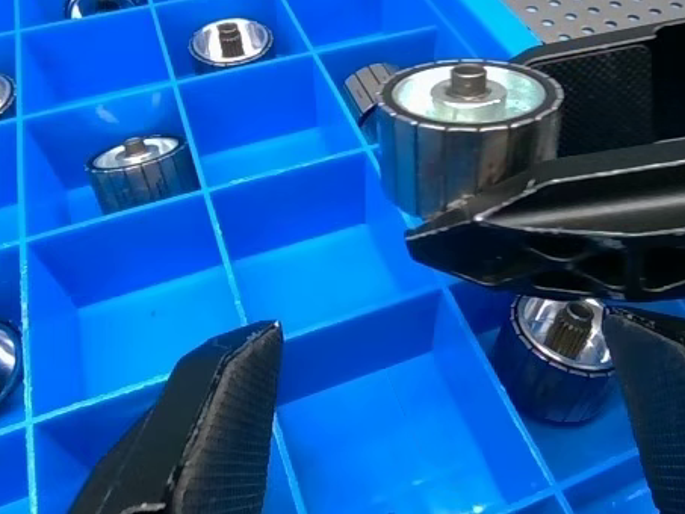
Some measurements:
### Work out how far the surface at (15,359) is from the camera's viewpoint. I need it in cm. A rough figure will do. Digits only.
18

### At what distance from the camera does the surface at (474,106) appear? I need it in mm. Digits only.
102

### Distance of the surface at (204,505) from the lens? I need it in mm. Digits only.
68

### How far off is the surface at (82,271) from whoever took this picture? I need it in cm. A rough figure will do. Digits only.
19

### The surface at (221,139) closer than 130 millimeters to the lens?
no

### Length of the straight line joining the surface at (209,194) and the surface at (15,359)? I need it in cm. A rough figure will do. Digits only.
7

